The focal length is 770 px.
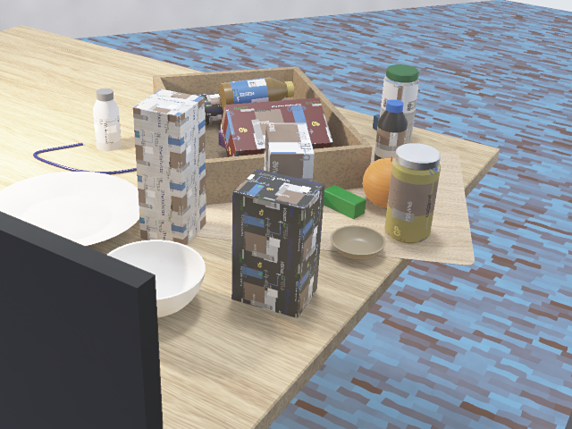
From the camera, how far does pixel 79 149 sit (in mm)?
1386

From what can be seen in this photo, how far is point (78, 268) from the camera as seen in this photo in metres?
0.565

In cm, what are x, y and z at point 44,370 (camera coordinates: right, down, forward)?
(-20.4, 13.2, 65.0)

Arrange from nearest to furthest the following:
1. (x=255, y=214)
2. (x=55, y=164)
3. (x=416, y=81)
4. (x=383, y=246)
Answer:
(x=255, y=214) < (x=383, y=246) < (x=55, y=164) < (x=416, y=81)

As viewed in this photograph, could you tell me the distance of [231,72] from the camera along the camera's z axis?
5.077ft

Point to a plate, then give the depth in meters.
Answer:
[74,205], 1.205 meters

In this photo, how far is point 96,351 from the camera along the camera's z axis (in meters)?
0.597

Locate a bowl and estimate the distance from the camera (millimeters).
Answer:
[357,241], 1145 millimeters

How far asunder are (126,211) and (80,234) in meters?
0.082

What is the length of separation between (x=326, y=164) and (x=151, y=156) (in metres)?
0.322

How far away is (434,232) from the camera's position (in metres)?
1.185

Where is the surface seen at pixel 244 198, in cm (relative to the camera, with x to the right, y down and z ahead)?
(-5.0, -1.9, 93.2)

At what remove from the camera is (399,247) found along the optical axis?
114.5 cm

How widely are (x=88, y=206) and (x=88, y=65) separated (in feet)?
2.203

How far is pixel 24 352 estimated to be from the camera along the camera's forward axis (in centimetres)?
65.5

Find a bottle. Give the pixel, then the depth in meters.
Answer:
[255,91], 1.425 meters

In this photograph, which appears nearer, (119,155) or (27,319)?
(27,319)

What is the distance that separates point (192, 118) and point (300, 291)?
28.3 cm

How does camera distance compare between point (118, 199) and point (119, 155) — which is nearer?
point (118, 199)

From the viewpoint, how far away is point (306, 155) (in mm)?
1005
